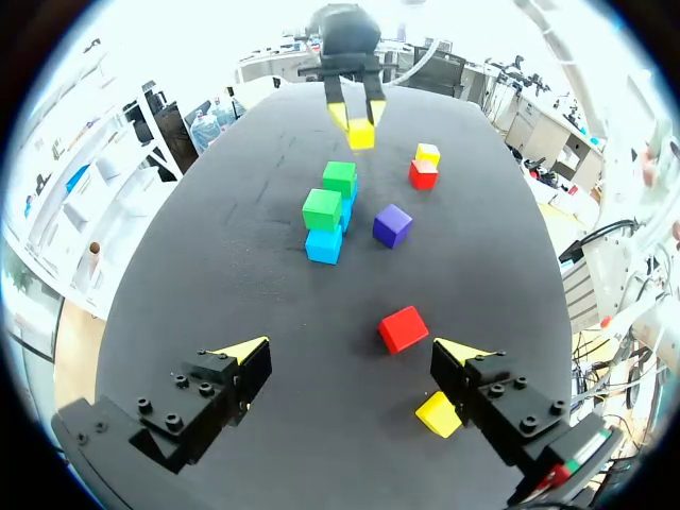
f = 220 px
shallower of point column 461, row 274 and point column 307, row 86: Point column 461, row 274
point column 474, row 201 depth value: 29.0 centimeters
depth at point column 334, row 163: 23.3 centimeters
depth order point column 509, row 151 vs point column 342, row 375 - farther: Point column 509, row 151
range to point column 191, row 130: 134.0 centimeters
